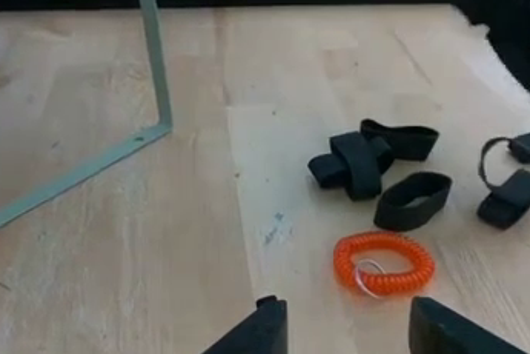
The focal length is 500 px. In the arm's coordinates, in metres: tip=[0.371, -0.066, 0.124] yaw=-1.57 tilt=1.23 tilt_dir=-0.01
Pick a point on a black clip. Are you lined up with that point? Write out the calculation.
Black clip: pixel (523, 191)
Spot straight below the gripper: below the picture
Gap right in the picture ~ 0.137 m
Gap up in the picture ~ 0.191 m
Picture right, in the arm's axes = (cos(yaw), sin(yaw)) = (cos(-1.57), sin(-1.57)) = (0.001, -1.000)
Picture up, in the arm's axes = (-sin(yaw), cos(yaw)) = (1.000, 0.001)
Move = gap right * picture right + gap up * picture up = 0.137 * (0.001, -1.000) + 0.191 * (1.000, 0.001) = (0.191, -0.137) m
Target = tip + move = (0.371, -0.066) + (0.191, -0.137) = (0.562, -0.203) m
Distance to move = sqrt(0.191**2 + (-0.137)**2) = 0.235 m
Lined up (within 0.02 m)? 0.235 >= 0.02, so no
